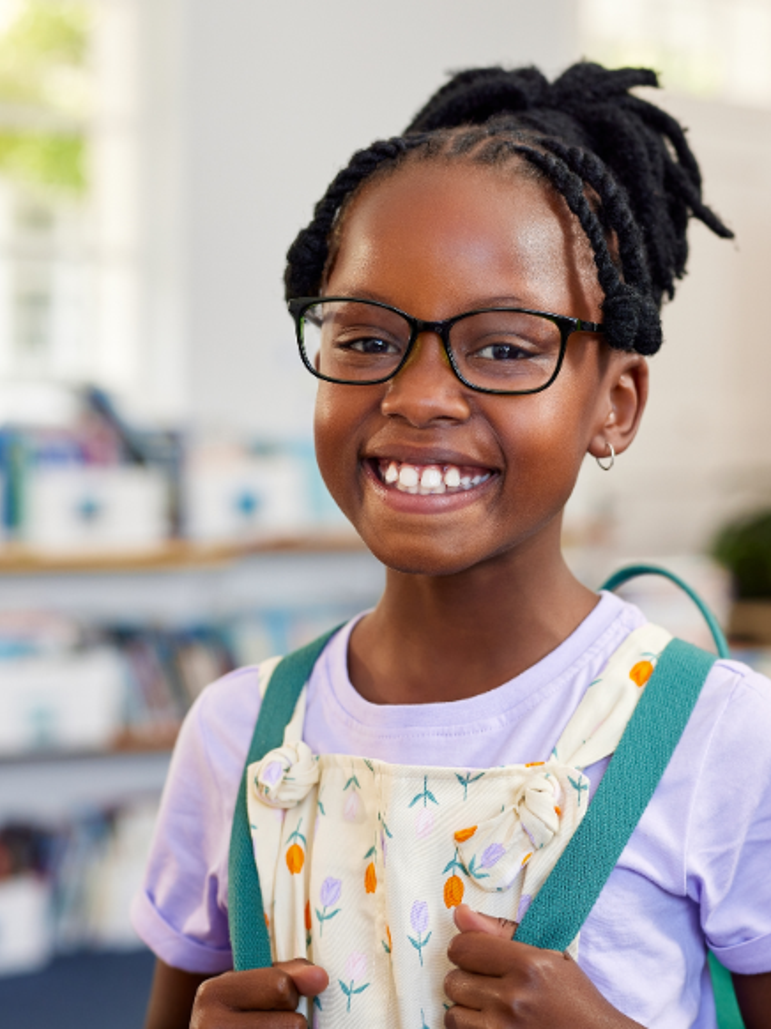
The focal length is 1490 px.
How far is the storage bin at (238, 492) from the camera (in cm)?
378.3
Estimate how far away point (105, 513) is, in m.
3.598
